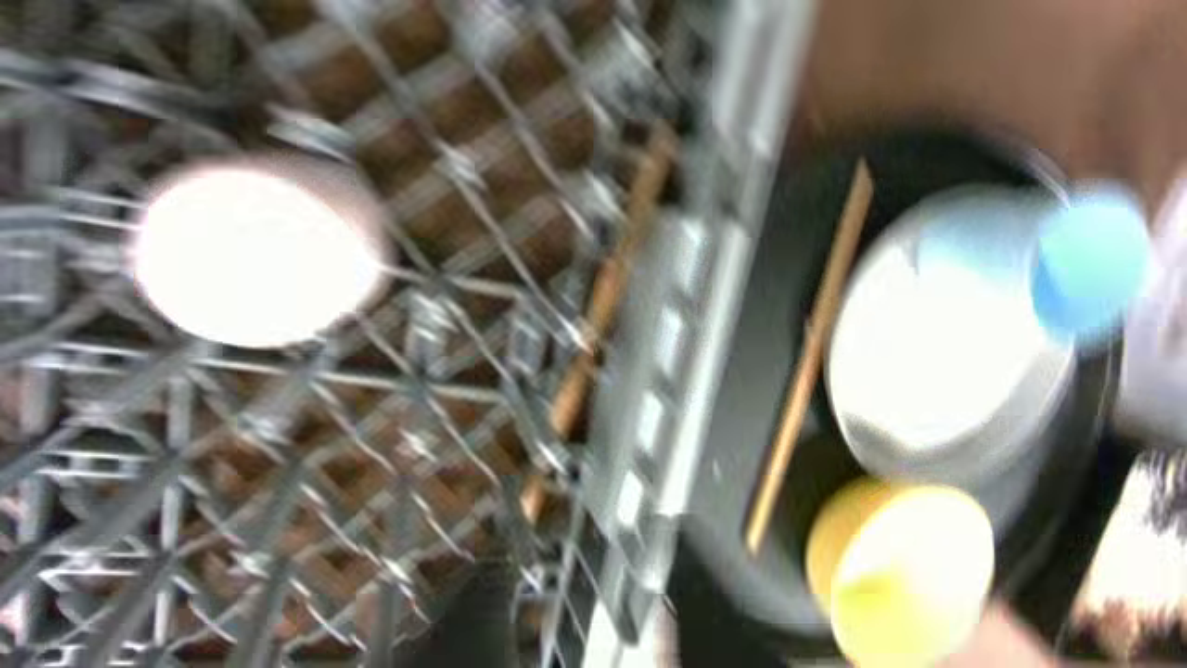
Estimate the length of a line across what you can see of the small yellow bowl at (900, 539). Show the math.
True size: about 12.0 cm
Edge pixels: (807, 573), (991, 573)
Apparent size = 991 - 807 = 184 px
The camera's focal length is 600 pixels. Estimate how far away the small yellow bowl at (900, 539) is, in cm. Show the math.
Distance from the camera = focal length * true size / apparent size = 600 * 12.0 / 184 = 39.1 cm
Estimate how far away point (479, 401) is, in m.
0.311
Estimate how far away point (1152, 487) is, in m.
0.483
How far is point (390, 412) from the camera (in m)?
0.303
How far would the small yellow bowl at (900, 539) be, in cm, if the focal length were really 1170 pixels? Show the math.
Distance from the camera = focal length * true size / apparent size = 1170 * 12.0 / 184 = 76.3 cm
